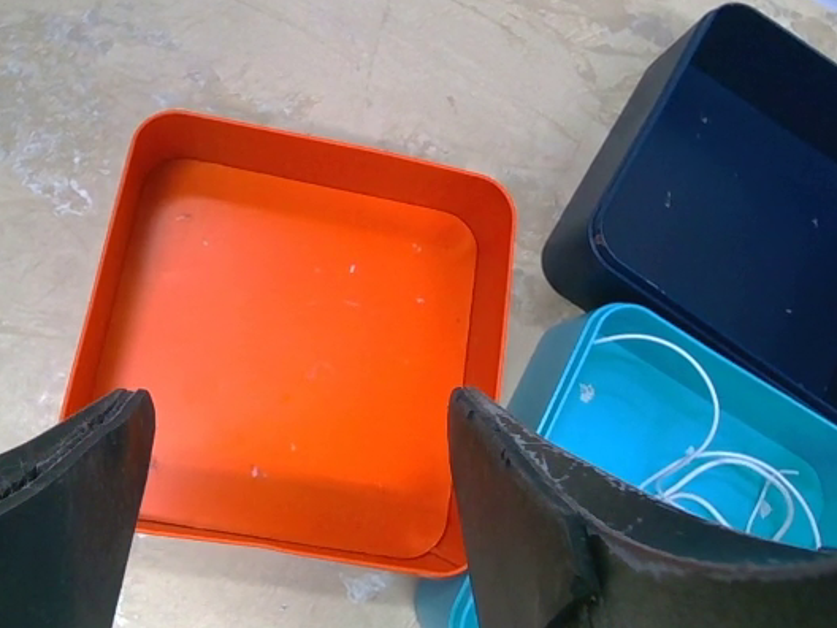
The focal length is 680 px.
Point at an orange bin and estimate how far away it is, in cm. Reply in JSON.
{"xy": [301, 297], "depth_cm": 35.7}
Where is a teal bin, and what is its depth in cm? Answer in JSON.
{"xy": [611, 397], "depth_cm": 37.0}
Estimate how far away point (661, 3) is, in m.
0.441
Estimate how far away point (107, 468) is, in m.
0.117
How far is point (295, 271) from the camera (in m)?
0.360
